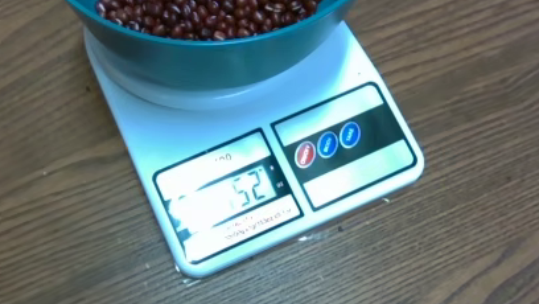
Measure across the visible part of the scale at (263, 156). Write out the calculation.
Actual size: about 15.0 cm
Opposite edges: (132, 160), (367, 58)
Size in the image = sqrt((367 - 132)^2 + (160 - 58)^2) = 256 px
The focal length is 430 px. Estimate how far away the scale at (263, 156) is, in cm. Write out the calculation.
Distance from the camera = focal length * actual size / size in the image = 430 * 15.0 / 256 = 25.2 cm
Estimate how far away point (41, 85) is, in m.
0.279
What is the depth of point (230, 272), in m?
0.242
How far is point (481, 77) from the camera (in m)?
0.273
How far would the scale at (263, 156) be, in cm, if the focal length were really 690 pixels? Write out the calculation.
Distance from the camera = focal length * actual size / size in the image = 690 * 15.0 / 256 = 40.4 cm
